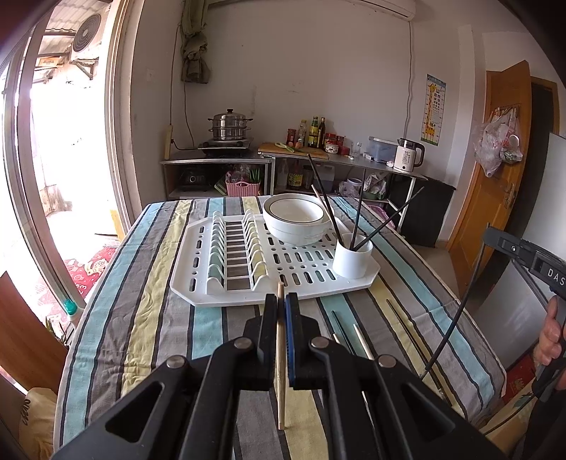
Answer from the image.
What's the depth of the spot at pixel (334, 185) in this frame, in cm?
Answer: It's about 171.2 centimeters away.
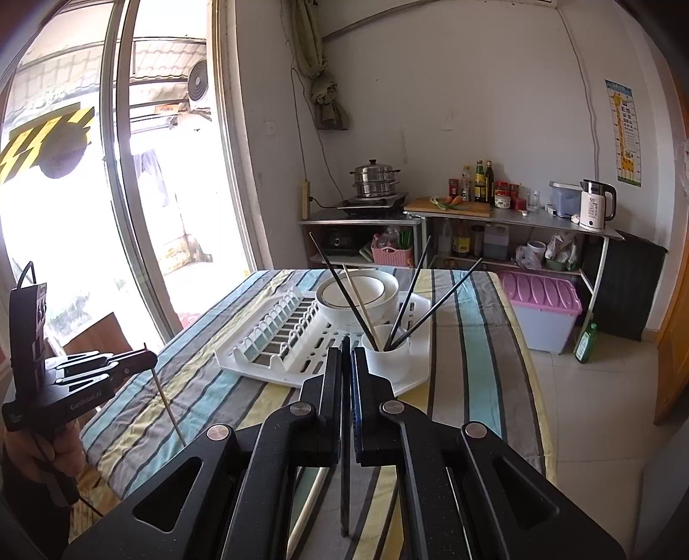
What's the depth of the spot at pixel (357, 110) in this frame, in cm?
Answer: It's about 152.4 centimeters away.
